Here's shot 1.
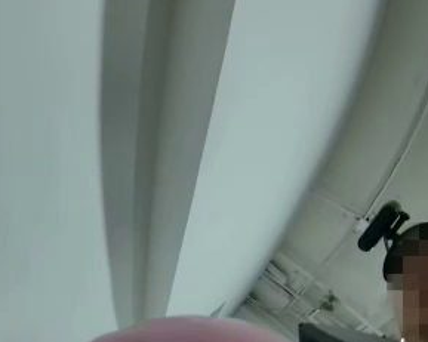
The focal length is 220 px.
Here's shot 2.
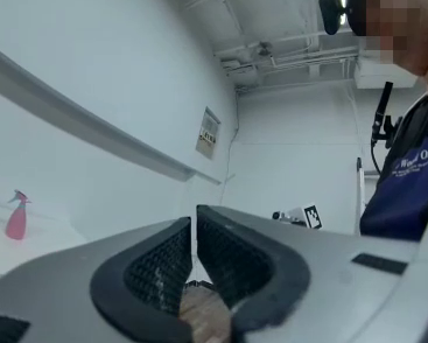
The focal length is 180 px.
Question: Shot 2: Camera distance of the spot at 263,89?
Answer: 108.2in

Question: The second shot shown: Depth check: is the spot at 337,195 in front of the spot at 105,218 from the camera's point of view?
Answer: No

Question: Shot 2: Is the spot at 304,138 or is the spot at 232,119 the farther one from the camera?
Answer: The spot at 232,119

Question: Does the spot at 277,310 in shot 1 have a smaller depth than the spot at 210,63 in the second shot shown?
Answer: No

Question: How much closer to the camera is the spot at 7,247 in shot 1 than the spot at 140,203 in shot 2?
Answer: 47.1in

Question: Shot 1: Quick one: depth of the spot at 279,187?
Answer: 42.6in

